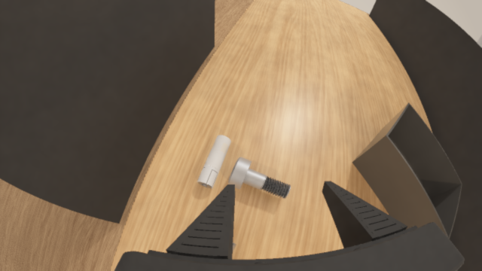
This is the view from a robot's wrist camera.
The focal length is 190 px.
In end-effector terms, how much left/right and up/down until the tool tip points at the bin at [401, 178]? right by 0.20 m, then down by 0.06 m
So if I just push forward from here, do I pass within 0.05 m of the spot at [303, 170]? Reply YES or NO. NO
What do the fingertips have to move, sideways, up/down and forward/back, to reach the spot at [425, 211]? right by 0.24 m, then down by 0.09 m, then forward by 0.02 m
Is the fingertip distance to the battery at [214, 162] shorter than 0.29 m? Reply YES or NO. YES
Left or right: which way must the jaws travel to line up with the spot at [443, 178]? right
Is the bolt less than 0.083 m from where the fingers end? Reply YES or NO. NO
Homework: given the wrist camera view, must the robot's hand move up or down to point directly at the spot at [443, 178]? down
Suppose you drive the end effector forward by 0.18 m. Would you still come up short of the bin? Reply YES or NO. NO
